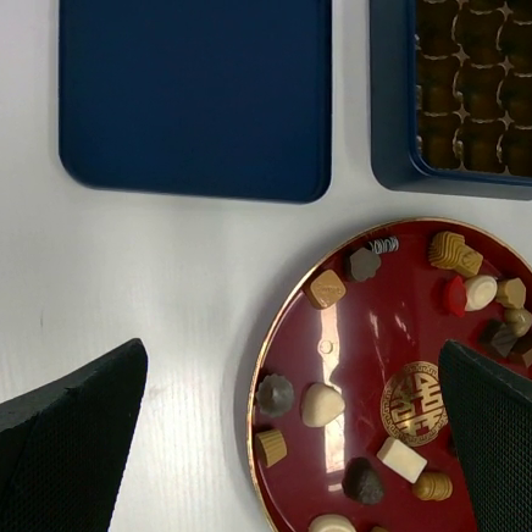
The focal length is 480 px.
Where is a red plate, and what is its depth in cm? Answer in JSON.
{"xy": [383, 334], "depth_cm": 38.4}
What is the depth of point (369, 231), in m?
0.36
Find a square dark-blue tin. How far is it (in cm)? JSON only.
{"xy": [487, 84], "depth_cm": 36.8}
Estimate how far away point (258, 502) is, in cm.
35.2
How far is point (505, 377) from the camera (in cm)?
11.1
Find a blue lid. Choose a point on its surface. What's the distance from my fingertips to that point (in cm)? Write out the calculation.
Where the fingertips would meet: pixel (291, 354), depth ≈ 14.9 cm
Blue lid: pixel (192, 97), depth ≈ 33.6 cm
Forward = object depth − fingertip depth = 33.6 − 14.9 = 18.7 cm
Right of the fingertips ≈ -7.4 cm
Down from the fingertips ≈ -15.8 cm
Total distance = √(forward² + right² + down²) = √(18.7² + (-7.4)² + (-15.8)²) = 25.6 cm
